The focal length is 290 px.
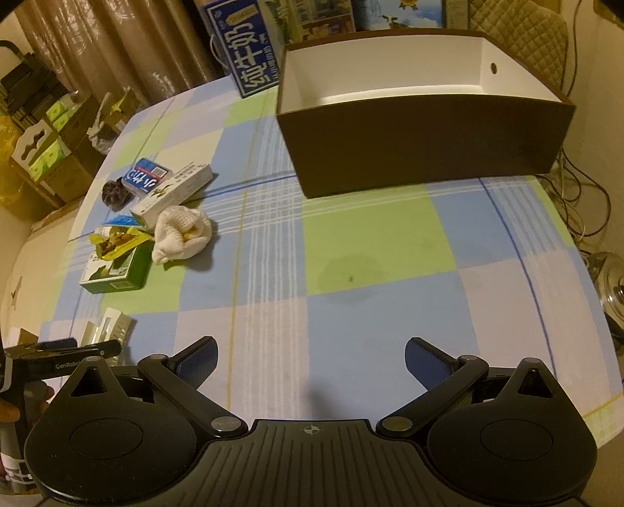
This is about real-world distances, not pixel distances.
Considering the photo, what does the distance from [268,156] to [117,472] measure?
1.362 ft

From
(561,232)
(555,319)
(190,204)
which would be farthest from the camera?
(190,204)

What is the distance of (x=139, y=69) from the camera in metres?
1.184

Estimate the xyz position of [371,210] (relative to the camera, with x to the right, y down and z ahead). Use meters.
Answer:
(0.066, -0.066, 0.312)

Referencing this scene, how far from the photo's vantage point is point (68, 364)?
0.185 metres

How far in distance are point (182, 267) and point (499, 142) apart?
0.396 meters

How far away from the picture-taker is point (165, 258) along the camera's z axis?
324mm

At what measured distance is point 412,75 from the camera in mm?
396

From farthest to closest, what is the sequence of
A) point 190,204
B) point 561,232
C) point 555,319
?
point 190,204 → point 561,232 → point 555,319

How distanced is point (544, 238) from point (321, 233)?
0.254m

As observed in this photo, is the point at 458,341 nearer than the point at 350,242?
Yes

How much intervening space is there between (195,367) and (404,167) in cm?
28.4

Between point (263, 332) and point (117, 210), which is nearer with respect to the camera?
point (263, 332)

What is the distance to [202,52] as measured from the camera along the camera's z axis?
45.29 inches

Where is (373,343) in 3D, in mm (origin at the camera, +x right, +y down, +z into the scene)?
(53, 61, 240)

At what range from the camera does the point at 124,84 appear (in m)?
1.224

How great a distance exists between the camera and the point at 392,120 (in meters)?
0.241

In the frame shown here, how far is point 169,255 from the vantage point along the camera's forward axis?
305 mm

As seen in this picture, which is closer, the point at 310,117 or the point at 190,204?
the point at 310,117

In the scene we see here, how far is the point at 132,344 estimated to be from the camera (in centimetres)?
29.1

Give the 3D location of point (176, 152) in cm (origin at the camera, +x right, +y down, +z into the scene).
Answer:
(-24.9, -21.9, 47.0)

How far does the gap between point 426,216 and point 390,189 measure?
2.18 inches

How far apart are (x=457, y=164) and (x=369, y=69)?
0.247 m
